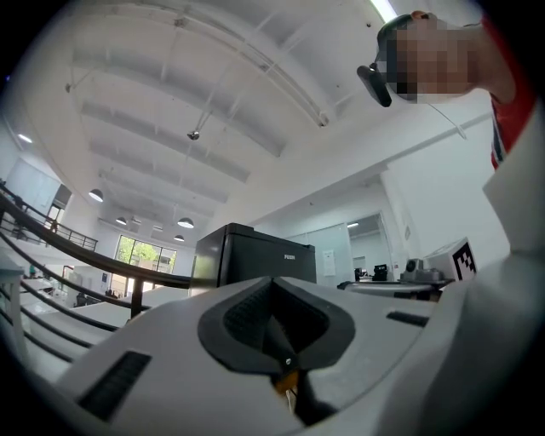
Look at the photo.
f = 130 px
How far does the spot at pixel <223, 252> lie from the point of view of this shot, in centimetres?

30.1 centimetres

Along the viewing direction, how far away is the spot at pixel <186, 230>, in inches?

235.3 inches

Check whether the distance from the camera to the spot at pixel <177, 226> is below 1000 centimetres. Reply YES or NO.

YES

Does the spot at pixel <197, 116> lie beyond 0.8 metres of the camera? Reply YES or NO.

YES

